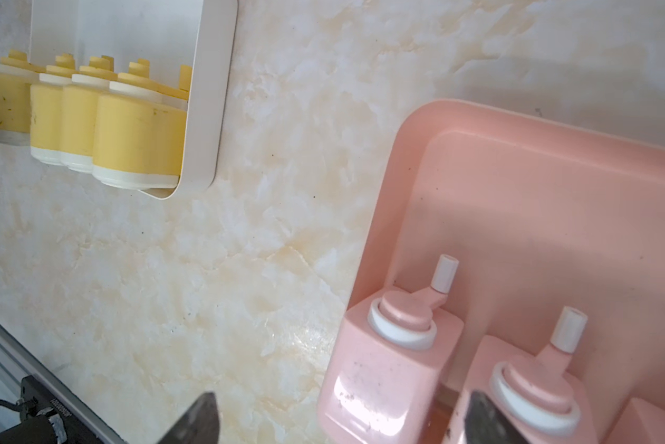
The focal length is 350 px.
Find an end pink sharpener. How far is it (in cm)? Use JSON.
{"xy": [396, 342], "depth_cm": 16.8}
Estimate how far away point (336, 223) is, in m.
0.267
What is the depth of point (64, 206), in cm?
44.8
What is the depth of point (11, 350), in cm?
53.4
